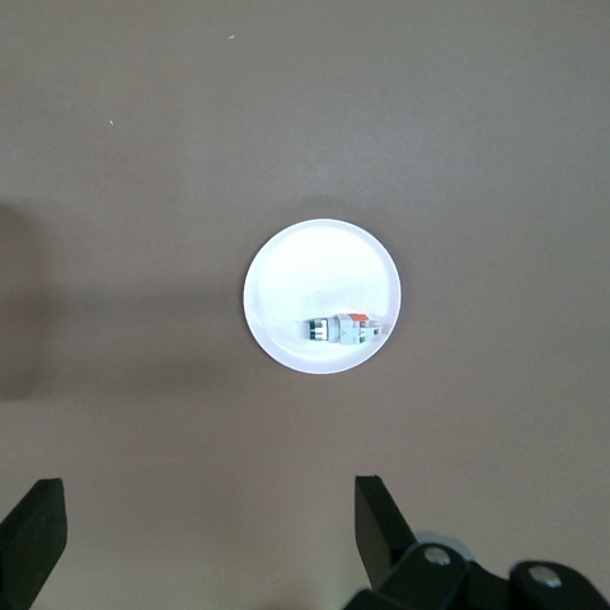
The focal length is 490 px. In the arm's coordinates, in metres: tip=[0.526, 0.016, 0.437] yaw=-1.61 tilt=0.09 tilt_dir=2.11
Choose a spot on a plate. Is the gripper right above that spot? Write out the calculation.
Plate: pixel (323, 267)
Where the gripper would land: (256, 297)
Error right in the image ≈ 0.078 m
Error up in the image ≈ 0.035 m
Image right, in the arm's axes = (cos(yaw), sin(yaw)) = (cos(-1.61), sin(-1.61)) = (-0.039, -0.999)
Image up, in the arm's axes = (-sin(yaw), cos(yaw)) = (0.999, -0.039)
Move = error right * image right + error up * image up = 0.078 * (-0.039, -0.999) + 0.035 * (0.999, -0.039) = (0.032, -0.079) m
Goal = tip + move = (0.526, 0.016) + (0.032, -0.079) = (0.558, -0.063) m
Length of the move = sqrt(0.032^2 + (-0.079)^2) = 0.085 m
Lined up (within 0.02 m)? 0.085 >= 0.02, so no
